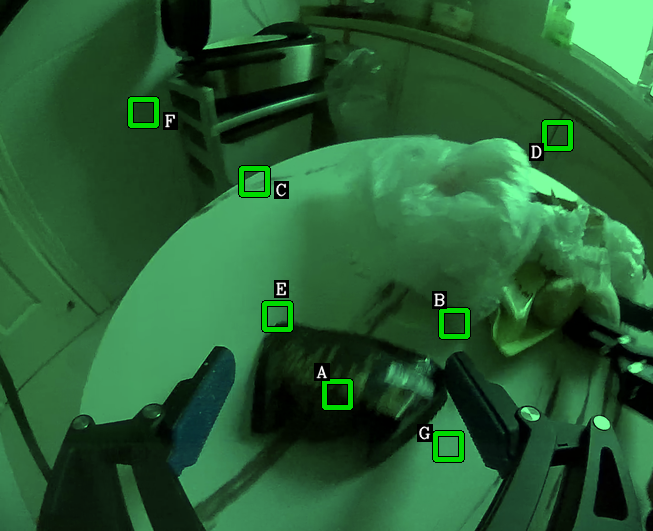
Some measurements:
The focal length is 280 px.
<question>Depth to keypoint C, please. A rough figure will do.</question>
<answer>0.22 metres</answer>
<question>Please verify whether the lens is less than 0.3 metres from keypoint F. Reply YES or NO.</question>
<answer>NO</answer>
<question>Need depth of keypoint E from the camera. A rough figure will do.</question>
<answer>0.15 metres</answer>
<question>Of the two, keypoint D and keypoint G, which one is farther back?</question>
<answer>keypoint D</answer>
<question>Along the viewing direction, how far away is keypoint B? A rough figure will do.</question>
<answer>0.15 metres</answer>
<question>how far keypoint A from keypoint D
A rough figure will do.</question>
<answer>0.68 metres</answer>
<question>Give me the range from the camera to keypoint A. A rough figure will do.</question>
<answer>0.10 metres</answer>
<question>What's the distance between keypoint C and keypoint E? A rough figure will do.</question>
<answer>0.12 metres</answer>
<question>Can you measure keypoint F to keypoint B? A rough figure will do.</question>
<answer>0.87 metres</answer>
